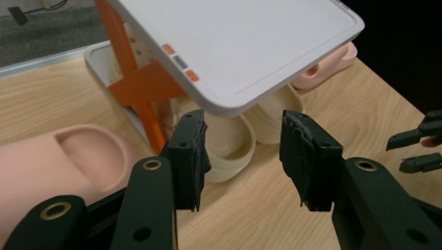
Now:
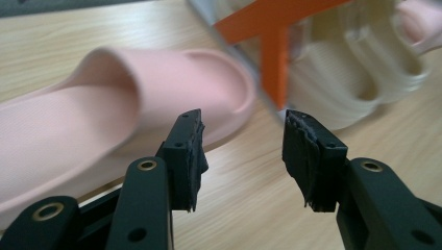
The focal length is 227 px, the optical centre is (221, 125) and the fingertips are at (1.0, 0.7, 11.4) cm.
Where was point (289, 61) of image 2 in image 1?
[167, 126]
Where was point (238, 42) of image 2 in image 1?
[126, 106]
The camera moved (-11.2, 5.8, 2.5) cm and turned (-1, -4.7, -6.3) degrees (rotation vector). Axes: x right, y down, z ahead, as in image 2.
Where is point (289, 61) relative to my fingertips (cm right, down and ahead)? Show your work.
Same point in image 1: (167, 126)
Lens distortion: small
Without the rotation = (167, 126) rotated by (1, 4.7, 6.3) degrees = (187, 117)
Shift in x = 187 - 289 = -102 px
Pixels from centre = 187 - 221 = -34 px
Depth = (focal length · move right - pixels from centre · move ahead) / shift = (227 · (-11.2) - (-34) · 2.5) / (-102) = (-2542.4 - (-85)) / (-102) = -2457.4 / (-102) = 24.1 cm
Right of the camera = (x - centre x) · depth / focal length = (289 - 221) · 24.1 / 227 = 7.2 cm
Down from the camera = (y - centre y) · depth / focal length = (61 - 125) · 24.1 / 227 = -6.8 cm
Offset = (right, down, depth) - fingertips = (7.2, -6.8, 24.1) - (1.0, 0.7, 11.4) = (6.2, -7.5, 12.7) cm
Would closing now pinch that exact spot? no
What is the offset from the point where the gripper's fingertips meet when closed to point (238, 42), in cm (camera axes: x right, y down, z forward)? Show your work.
Same point in image 1: (126, 106)
Lens distortion: small
Without the rotation = (126, 106) rotated by (1, 4.7, 6.3) degrees = (150, 94)
Shift in x = 150 - 238 = -88 px
Pixels from centre = 150 - 221 = -71 px
Depth = (focal length · move right - pixels from centre · move ahead) / shift = (227 · (-11.2) - (-71) · 2.5) / (-88) = (-2542.4 - (-177.5)) / (-88) = -2364.9 / (-88) = 26.9 cm
Right of the camera = (x - centre x) · depth / focal length = (238 - 221) · 26.9 / 227 = 2.0 cm
Down from the camera = (y - centre y) · depth / focal length = (42 - 125) · 26.9 / 227 = -9.8 cm
Offset = (right, down, depth) - fingertips = (2.0, -9.8, 26.9) - (1.0, 0.7, 11.4) = (1.0, -10.5, 15.5) cm
Would closing now pinch that exact spot? no
